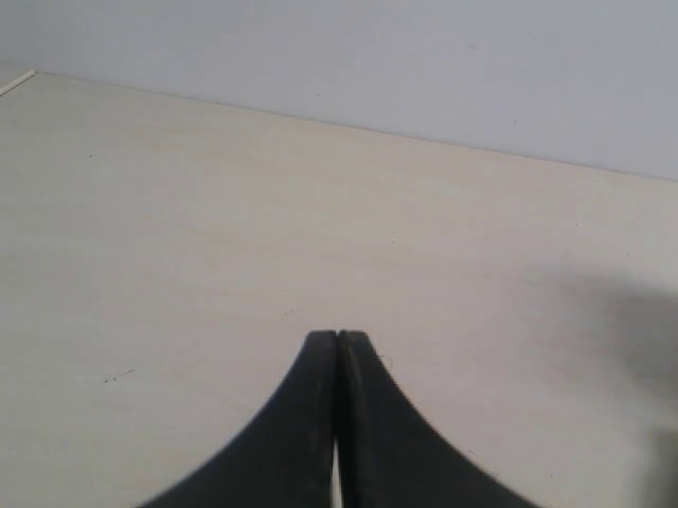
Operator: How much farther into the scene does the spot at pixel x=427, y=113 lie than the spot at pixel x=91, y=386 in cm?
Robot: I'd say 33.7 cm.
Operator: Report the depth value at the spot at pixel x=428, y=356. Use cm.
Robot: Close to 36.5 cm.
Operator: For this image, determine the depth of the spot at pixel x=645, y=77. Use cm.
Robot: Close to 59.8 cm.
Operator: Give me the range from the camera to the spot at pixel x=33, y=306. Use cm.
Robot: Estimated at 34.8 cm.
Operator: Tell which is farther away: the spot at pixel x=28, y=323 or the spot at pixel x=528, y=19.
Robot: Probably the spot at pixel x=528, y=19.
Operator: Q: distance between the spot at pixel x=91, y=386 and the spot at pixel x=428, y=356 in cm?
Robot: It's about 21.5 cm.
